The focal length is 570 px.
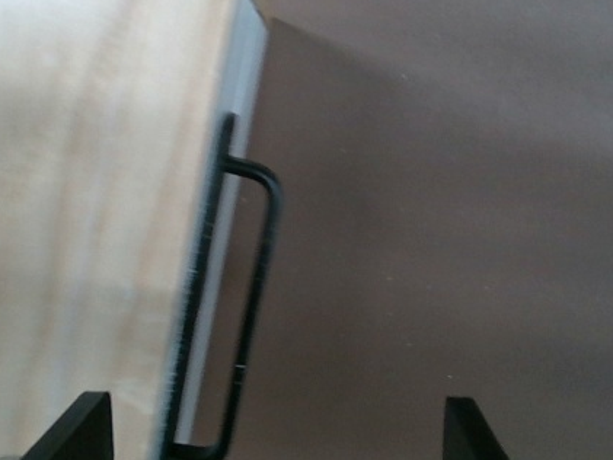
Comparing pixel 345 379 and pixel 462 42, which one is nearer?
pixel 462 42

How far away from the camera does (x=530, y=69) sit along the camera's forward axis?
1.352 feet

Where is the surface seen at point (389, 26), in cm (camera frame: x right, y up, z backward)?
(6.0, 14.8, -40.5)

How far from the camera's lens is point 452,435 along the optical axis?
144 millimetres

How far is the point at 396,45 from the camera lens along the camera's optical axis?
1.338ft

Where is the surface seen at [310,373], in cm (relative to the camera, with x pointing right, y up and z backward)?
(0.4, -11.8, -46.6)

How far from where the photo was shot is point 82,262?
0.725 feet

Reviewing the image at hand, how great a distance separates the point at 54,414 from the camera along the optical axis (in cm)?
23.7

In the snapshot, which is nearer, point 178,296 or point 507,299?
point 178,296

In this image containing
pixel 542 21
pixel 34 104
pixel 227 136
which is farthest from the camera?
pixel 542 21

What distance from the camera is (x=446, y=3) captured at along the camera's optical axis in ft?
1.32

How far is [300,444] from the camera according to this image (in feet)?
1.58

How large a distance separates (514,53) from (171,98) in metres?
0.30

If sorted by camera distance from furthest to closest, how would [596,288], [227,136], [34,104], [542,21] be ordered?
[596,288]
[542,21]
[227,136]
[34,104]

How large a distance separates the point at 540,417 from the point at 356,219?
234mm

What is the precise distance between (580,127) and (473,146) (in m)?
0.08

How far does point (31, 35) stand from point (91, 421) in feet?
0.46

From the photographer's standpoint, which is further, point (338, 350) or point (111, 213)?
point (338, 350)

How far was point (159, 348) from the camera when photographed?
0.23 meters

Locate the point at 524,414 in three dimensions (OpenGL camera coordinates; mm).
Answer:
(184, -155, -475)

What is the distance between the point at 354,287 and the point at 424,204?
0.09m

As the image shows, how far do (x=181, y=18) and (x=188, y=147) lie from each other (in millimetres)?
46

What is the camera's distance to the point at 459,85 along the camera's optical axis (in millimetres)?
415
